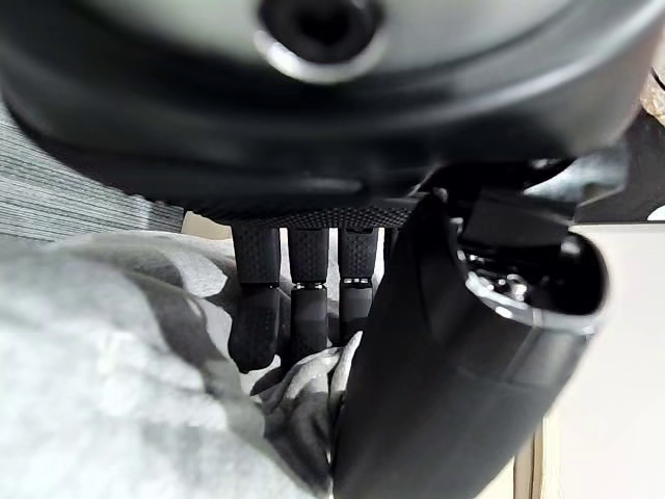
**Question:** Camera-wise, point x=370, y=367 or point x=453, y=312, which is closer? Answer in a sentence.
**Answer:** Point x=453, y=312 is closer to the camera.

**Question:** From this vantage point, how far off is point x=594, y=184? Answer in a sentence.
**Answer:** That's 2.4 inches.

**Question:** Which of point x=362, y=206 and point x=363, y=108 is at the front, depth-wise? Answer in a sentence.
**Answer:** It's point x=363, y=108.

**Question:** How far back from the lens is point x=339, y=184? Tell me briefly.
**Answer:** 2.6 inches from the camera.

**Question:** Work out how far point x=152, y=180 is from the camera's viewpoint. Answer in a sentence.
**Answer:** I'd estimate 2.4 inches.

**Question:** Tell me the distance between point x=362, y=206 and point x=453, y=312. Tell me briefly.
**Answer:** Approximately 1.5 inches.

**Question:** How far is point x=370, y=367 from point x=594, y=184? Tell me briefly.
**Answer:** Roughly 2.4 inches.

